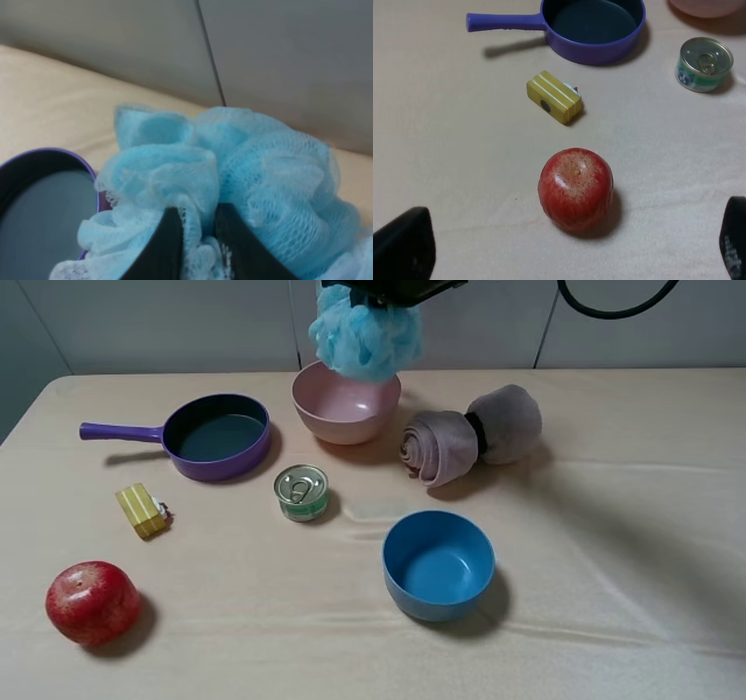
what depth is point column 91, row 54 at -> ~44.9 cm
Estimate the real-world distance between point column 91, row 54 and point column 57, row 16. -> ~5.8 cm
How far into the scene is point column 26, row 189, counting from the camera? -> ~37.6 cm
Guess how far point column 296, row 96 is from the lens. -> ~32.0 cm
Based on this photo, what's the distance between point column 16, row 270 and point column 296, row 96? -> ~30.4 cm
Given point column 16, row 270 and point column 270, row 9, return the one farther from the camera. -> Point column 16, row 270
